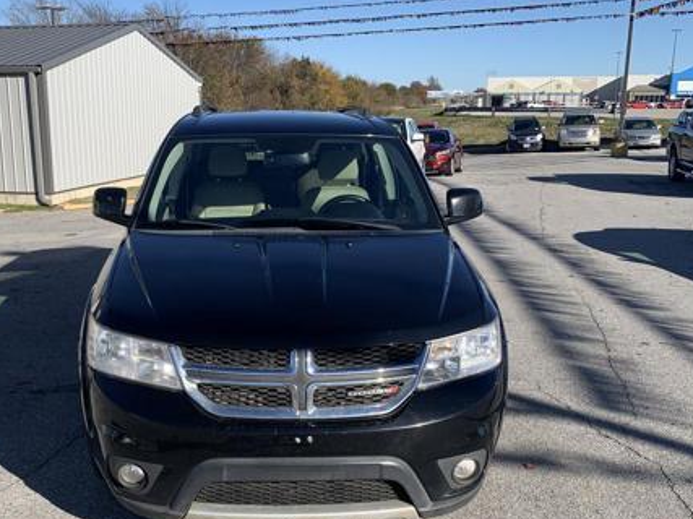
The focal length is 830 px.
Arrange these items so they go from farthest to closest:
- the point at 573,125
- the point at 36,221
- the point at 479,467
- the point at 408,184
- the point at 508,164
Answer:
1. the point at 573,125
2. the point at 508,164
3. the point at 36,221
4. the point at 408,184
5. the point at 479,467

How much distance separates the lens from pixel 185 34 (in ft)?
156

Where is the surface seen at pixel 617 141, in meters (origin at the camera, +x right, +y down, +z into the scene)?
(11.05, -4.78, 35.09)

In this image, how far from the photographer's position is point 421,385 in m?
3.07

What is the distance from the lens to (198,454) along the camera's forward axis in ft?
9.53

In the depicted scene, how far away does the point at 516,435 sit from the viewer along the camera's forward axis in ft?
15.2

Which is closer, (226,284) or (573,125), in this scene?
(226,284)

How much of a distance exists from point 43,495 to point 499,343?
2192mm

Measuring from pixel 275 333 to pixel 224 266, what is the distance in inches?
26.5

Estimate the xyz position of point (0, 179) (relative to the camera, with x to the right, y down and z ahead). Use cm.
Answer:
(-733, -171, 1734)

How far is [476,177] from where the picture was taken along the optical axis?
24107 mm

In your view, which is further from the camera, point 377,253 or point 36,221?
point 36,221

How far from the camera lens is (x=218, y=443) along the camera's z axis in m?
2.89

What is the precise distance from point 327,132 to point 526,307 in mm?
3520

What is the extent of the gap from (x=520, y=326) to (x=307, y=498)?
4.38 m

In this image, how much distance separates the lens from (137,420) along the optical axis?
295 cm

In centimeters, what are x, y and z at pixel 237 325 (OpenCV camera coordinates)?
(-40, 24, 304)

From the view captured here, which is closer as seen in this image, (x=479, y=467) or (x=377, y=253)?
(x=479, y=467)

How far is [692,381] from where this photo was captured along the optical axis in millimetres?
5657

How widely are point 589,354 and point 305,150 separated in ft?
9.26

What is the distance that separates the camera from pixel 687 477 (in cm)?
416

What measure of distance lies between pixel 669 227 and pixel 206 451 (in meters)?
11.3

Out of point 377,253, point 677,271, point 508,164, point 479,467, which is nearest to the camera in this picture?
point 479,467
